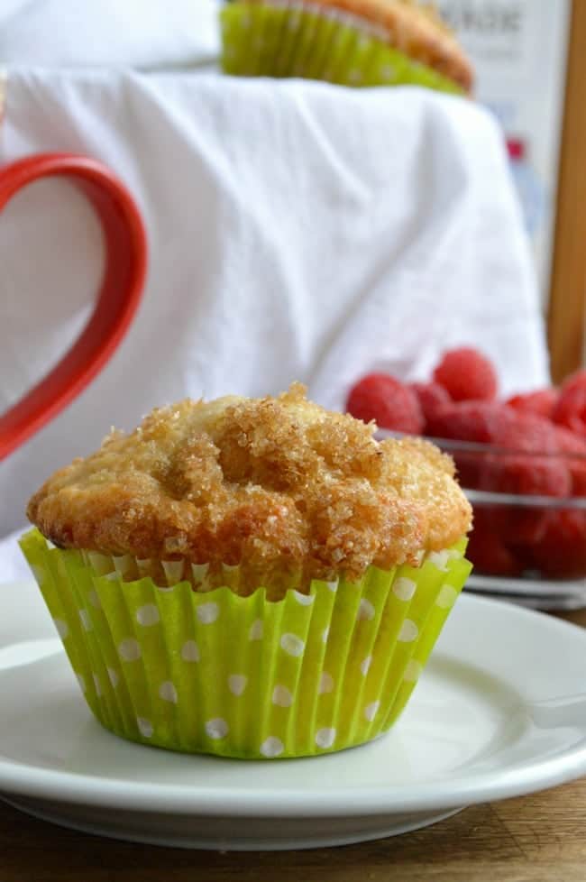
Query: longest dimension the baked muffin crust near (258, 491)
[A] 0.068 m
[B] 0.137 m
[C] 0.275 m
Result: A
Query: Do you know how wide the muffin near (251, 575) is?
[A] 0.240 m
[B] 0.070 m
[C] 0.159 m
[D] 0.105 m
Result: B
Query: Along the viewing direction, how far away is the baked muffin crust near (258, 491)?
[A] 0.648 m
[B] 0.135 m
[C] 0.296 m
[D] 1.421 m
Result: C
